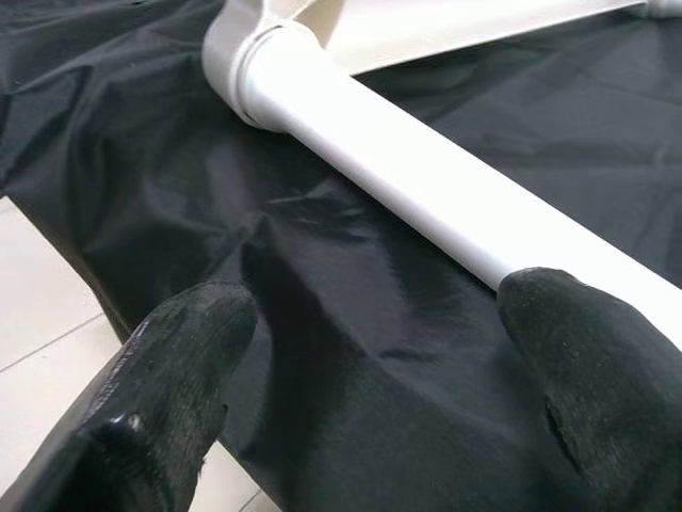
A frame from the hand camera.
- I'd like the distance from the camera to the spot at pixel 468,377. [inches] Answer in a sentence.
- From where the picture was taken, the spot at pixel 468,377 is about 5.3 in away.
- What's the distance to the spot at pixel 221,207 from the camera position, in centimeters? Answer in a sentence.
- Looking through the camera, the spot at pixel 221,207 is about 18.8 cm away.
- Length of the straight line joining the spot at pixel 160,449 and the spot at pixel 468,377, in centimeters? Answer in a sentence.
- The distance separating the spot at pixel 160,449 and the spot at pixel 468,377 is roughly 9.9 cm.
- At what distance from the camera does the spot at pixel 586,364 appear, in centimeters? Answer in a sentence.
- The spot at pixel 586,364 is at a depth of 7.1 cm.
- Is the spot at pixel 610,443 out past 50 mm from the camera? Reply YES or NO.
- YES
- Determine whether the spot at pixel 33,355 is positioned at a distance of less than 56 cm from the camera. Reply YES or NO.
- NO
